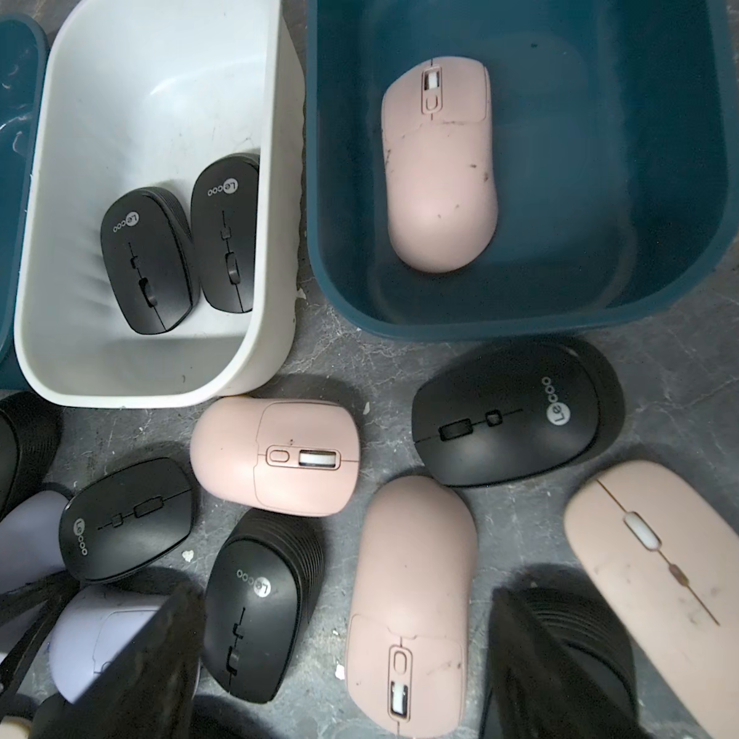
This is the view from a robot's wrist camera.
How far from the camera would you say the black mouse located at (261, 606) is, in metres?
0.213 metres
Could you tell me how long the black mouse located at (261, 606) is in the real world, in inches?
3.8 inches
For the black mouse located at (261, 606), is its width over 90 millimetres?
No
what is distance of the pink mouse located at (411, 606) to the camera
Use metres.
0.186 metres
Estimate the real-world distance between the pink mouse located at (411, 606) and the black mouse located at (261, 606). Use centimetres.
7.9 centimetres
